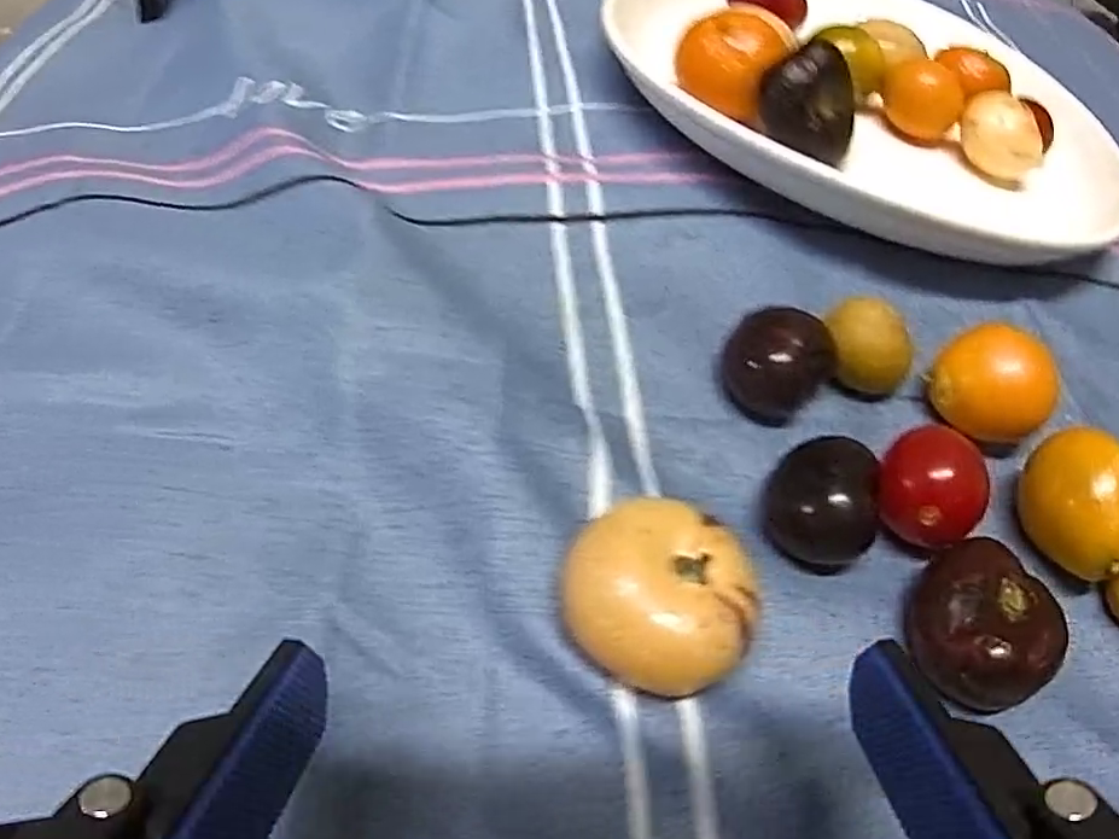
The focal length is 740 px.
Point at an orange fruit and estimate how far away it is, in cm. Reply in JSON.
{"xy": [1078, 497], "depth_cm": 15.9}
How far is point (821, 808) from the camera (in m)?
0.135
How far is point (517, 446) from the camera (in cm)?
17.6
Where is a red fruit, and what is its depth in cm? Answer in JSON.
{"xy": [931, 491], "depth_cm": 16.3}
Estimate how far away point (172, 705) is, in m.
0.135
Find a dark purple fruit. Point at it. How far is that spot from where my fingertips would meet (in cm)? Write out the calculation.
Where the fingertips would meet: at (582, 637), depth ~ 13.1 cm
Dark purple fruit: at (816, 502), depth ~ 16.3 cm
Ahead = object depth - fingertip depth = 16.3 - 13.1 = 3.2 cm
Right of the fingertips ~ 5.3 cm
Down from the fingertips ~ -2.1 cm
Distance = sqrt(ahead**2 + right**2 + down**2) = sqrt(3.2**2 + 5.3**2 + (-2.1)**2) = 6.5 cm
